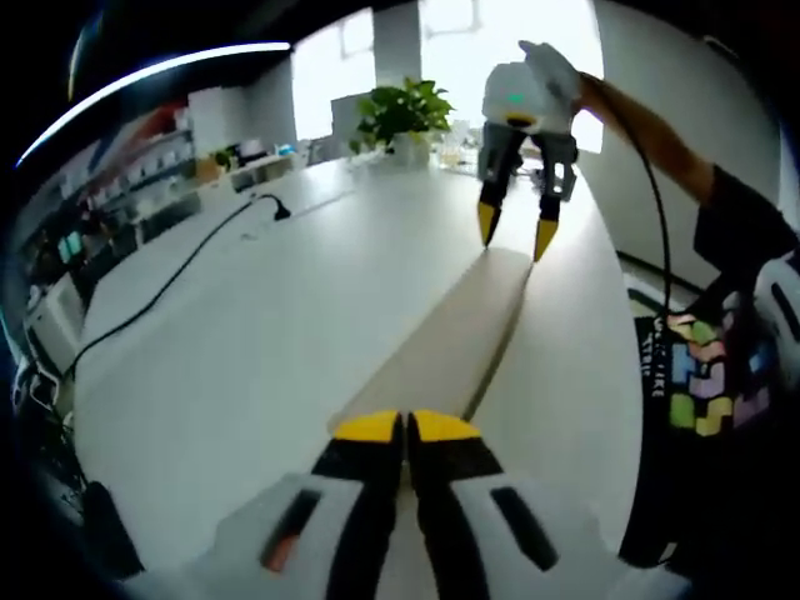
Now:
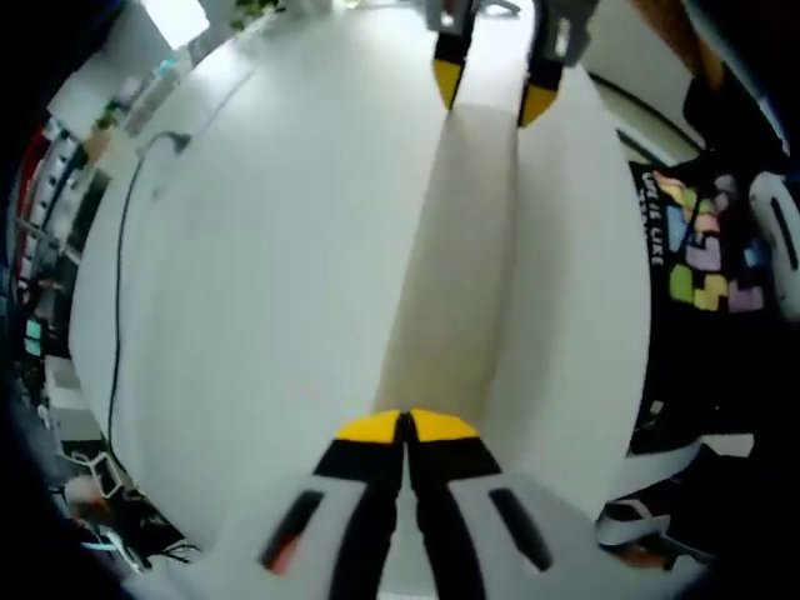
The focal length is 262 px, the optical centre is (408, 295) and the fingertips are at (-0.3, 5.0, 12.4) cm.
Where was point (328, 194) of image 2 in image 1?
[373, 286]
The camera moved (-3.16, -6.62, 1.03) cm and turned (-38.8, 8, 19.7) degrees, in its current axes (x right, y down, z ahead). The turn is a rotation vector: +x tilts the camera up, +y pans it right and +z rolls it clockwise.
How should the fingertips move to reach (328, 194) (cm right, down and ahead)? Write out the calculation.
Same point in image 1: (373, 286)
Lens distortion: too large to triangulate
Depth by eye ≈ 18.5 cm
Right of the camera ≈ -6.2 cm
Down from the camera ≈ -7.8 cm
Offset = (right, down, depth) - fingertips = (-6.2, -7.8, 18.5) - (-0.3, 5.0, 12.4) = (-5.9, -12.8, 6.1) cm
If I closed now, would that point be between the fingertips? no
